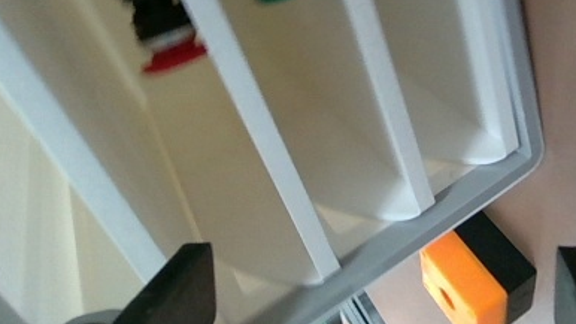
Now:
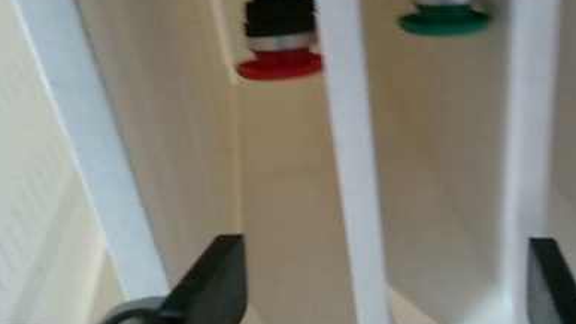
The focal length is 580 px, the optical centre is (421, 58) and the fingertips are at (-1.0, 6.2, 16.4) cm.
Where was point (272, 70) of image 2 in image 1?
[169, 61]
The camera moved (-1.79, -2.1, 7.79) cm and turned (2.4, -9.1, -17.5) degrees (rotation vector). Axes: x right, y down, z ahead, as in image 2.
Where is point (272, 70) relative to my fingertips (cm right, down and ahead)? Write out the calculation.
In image 1: (169, 61)
Lens distortion: small
With the camera's turn undone = (169, 61) rotated by (-2.4, 9.1, 17.5) degrees = (278, 26)
Disparity in y = 26 - 70 = -44 px
Pixels from centre = 26 - 58 = -32 px
Depth = (focal length * move down - pixels from centre * move ahead) / disparity = (580 * (-2.1) - (-32) * 7.79) / (-44) = (-1218 - (-249.28)) / (-44) = -968.72 / (-44) = 22.0 cm
Right of the camera = (x - centre x) * depth / focal length = (272 - 421) * 22.0 / 580 = -5.7 cm
Down from the camera = (y - centre y) * depth / focal length = (70 - 58) * 22.0 / 580 = 0.5 cm
Offset = (right, down, depth) - fingertips = (-5.7, 0.5, 22.0) - (-1.0, 6.2, 16.4) = (-4.7, -5.7, 5.6) cm
Between the fingers? no
